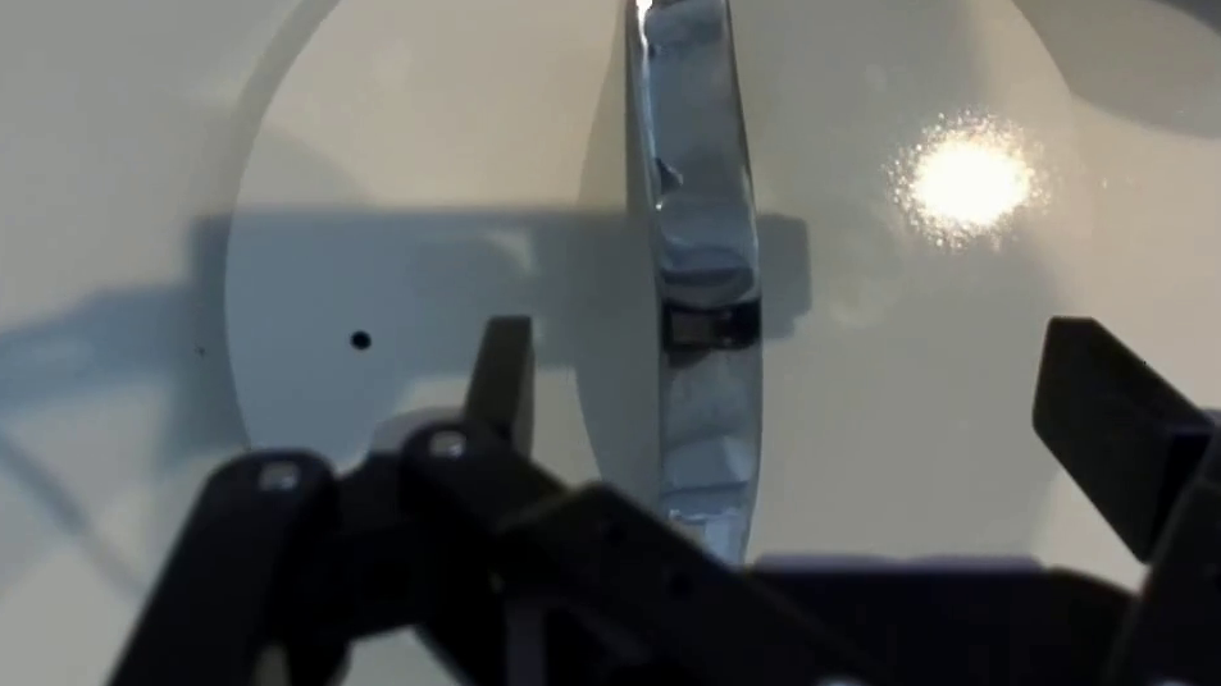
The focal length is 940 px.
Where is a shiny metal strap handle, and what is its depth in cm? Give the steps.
Position in the image: (682, 58)
Endpoints: (654, 261), (757, 253)
Apparent size = √((757 - 654)² + (261 - 253)²) = 103 px
Physical size ≈ 2.2 cm
Depth = focal length · physical size / apparent size = 940 · 2.2 / 103 = 20.1 cm
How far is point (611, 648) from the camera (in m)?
0.08
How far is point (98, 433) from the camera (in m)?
0.23
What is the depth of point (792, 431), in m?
0.23
